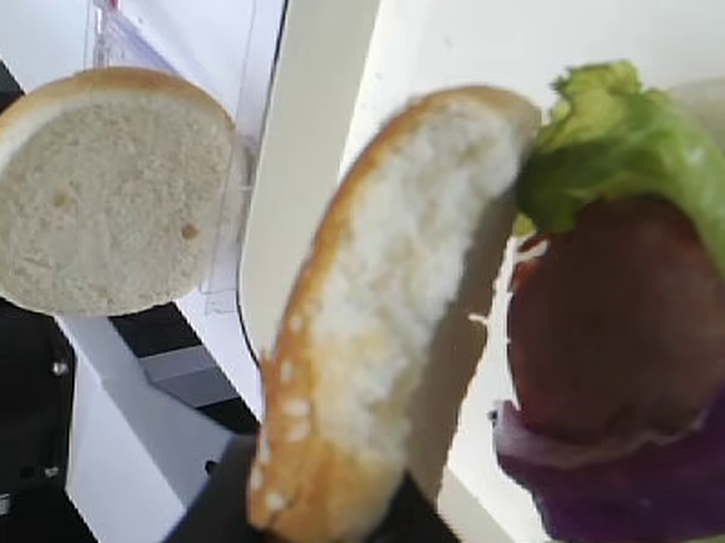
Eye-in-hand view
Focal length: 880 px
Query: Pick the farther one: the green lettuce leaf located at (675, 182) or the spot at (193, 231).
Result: the spot at (193, 231)
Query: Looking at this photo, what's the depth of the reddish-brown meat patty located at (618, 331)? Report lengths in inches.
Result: 6.4 in
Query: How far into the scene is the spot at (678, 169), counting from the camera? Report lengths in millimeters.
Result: 132 mm
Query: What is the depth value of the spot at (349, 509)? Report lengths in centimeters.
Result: 8.9 cm
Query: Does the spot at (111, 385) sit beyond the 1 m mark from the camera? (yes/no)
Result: no
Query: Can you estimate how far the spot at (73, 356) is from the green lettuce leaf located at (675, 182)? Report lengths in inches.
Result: 14.1 in
